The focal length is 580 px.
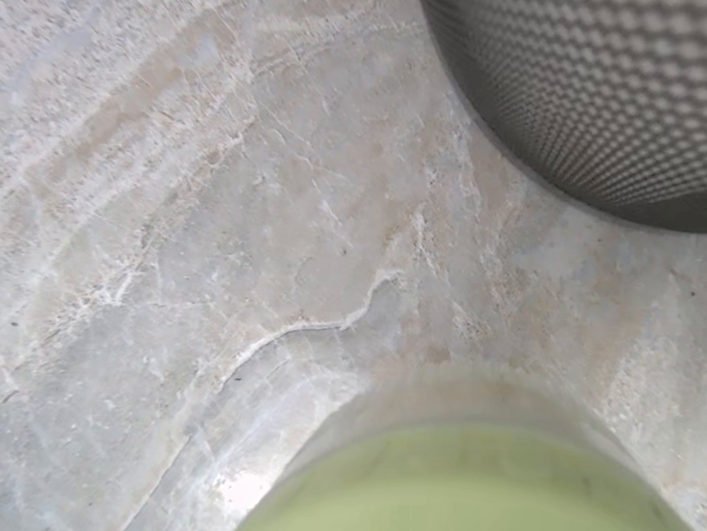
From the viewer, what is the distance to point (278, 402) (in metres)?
0.216

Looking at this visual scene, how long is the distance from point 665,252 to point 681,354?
0.034m

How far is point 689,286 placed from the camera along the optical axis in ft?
0.605

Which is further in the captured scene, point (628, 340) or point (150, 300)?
point (150, 300)

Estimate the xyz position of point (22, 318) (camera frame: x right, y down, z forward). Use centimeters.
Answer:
(-11.5, 1.9, 23.8)

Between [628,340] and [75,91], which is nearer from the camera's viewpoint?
[628,340]

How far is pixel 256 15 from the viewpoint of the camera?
22.3 centimetres

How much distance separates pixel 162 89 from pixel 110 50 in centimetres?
2.2

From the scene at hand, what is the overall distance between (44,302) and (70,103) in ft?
0.220

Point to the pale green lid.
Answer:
[471,502]

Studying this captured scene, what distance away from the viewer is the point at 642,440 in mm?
186

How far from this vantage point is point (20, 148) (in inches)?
9.45

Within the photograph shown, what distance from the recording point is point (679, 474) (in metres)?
0.182

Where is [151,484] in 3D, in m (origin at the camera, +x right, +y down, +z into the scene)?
(-0.070, 0.074, 0.225)

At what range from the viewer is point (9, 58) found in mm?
242

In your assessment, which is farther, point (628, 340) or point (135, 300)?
point (135, 300)

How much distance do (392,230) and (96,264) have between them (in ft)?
0.349

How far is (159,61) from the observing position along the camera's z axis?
230 mm
